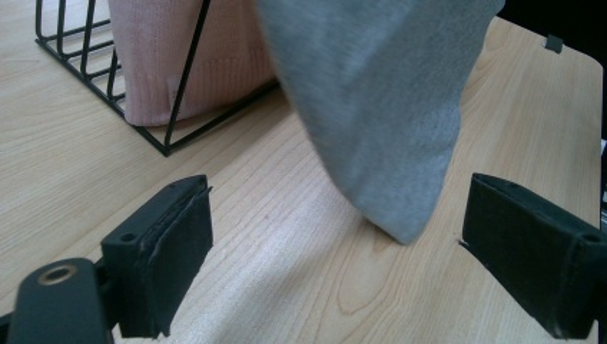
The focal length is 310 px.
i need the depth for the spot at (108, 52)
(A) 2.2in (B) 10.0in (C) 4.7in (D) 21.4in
B

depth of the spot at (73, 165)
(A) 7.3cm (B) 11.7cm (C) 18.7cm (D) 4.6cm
C

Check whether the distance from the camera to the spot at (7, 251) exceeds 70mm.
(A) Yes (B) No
A

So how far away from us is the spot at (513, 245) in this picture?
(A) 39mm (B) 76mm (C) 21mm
B

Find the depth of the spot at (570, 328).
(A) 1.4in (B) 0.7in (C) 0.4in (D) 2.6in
D

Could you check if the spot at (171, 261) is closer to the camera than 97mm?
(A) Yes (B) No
A

